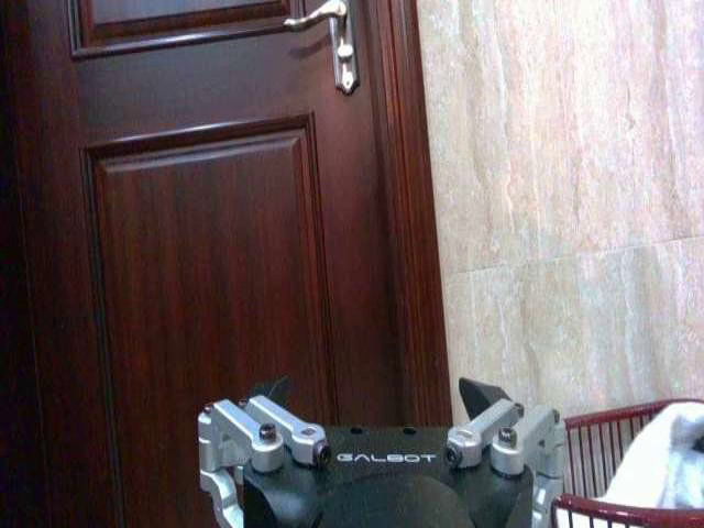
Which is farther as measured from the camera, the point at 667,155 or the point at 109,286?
the point at 109,286

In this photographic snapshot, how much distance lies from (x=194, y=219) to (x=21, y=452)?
0.431 m

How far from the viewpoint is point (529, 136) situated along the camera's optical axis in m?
0.595

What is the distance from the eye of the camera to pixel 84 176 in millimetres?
682

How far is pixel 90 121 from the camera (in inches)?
26.84

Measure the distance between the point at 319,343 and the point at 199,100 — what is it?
16.47 inches

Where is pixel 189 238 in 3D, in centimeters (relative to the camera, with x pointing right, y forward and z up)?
(-31.6, 68.8, 4.5)

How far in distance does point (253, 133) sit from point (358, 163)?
0.672 ft

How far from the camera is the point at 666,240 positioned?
1.934 ft

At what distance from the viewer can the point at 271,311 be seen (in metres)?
0.692

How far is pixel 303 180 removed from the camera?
69.1 centimetres

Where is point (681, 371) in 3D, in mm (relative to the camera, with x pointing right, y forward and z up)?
(535, 587, -125)

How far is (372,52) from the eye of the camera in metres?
0.646

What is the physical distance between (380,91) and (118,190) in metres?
0.512

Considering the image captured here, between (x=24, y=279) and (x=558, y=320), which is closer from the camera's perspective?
(x=558, y=320)

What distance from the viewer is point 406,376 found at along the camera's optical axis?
60.1cm

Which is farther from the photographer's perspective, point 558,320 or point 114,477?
point 114,477
